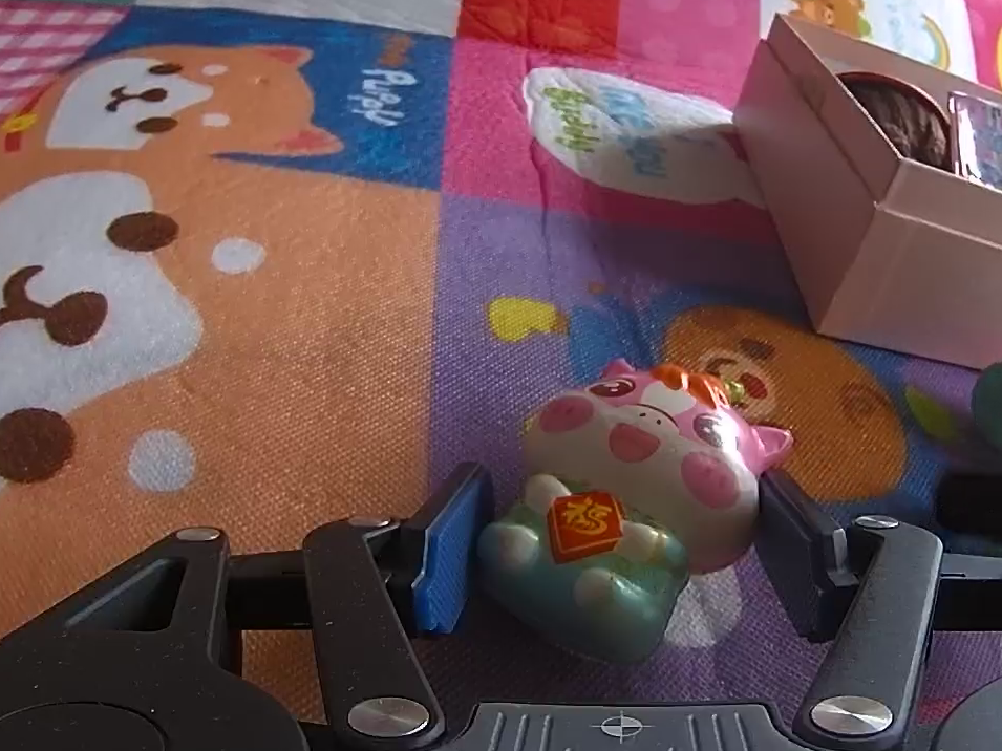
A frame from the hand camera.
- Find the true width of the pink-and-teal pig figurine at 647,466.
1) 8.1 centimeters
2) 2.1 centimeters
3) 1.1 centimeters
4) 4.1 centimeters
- 4
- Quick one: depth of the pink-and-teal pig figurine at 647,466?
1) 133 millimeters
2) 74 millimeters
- 1
